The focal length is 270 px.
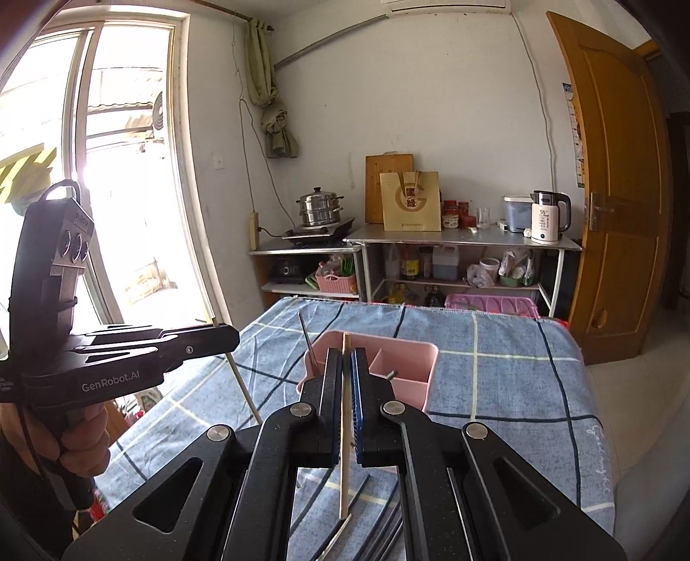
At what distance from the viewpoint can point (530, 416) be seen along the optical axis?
0.287 m

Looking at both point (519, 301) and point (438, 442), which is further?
point (519, 301)

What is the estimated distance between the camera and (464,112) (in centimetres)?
119.4

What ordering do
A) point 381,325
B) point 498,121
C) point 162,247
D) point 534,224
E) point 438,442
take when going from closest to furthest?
1. point 438,442
2. point 381,325
3. point 534,224
4. point 498,121
5. point 162,247

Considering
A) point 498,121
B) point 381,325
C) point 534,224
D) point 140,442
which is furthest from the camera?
point 498,121

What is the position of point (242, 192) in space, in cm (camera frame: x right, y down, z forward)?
(-61.7, -59.8, 147.5)

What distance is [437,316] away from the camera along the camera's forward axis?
0.579m

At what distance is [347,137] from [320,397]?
1.790 metres

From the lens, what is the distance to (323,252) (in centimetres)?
136.7

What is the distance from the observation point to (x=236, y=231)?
1.481 metres

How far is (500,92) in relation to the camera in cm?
102.8

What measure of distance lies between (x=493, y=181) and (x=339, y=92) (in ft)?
3.766

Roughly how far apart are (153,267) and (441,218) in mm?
3973

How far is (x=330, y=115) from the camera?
1.512 m

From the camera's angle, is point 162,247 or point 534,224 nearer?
point 534,224

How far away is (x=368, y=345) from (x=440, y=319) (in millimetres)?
301

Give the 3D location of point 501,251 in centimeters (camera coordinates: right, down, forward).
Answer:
(95.6, -23.1, 139.1)

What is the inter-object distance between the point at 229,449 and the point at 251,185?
1.720 metres

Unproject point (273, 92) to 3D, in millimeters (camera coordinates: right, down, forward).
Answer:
(-467, -1326, 1378)

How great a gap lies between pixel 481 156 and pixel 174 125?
5.786 ft

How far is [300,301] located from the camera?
0.764 m

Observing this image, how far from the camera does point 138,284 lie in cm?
311.1

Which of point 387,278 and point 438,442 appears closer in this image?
point 438,442
